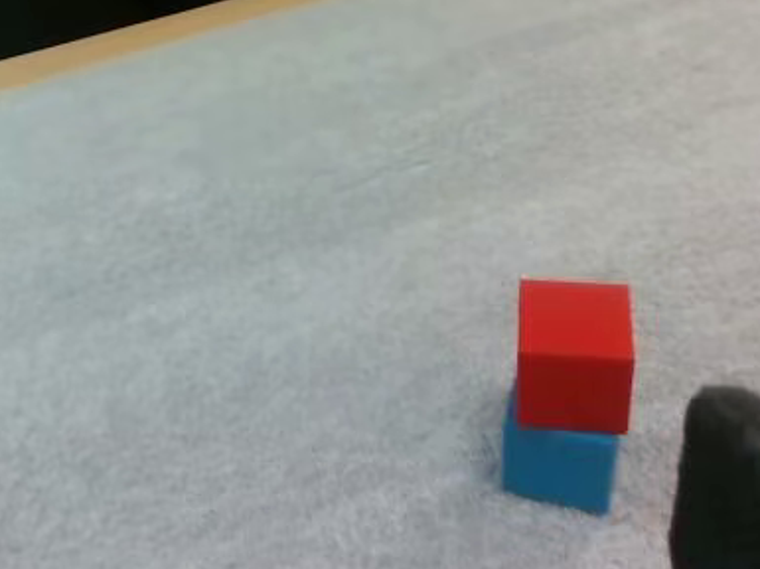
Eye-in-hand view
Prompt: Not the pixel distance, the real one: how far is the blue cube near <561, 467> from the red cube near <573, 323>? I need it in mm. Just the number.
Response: 61

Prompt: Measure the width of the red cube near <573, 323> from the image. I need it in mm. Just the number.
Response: 36

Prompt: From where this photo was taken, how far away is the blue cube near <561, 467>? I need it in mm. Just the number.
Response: 443

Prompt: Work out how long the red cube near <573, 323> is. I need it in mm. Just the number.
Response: 52

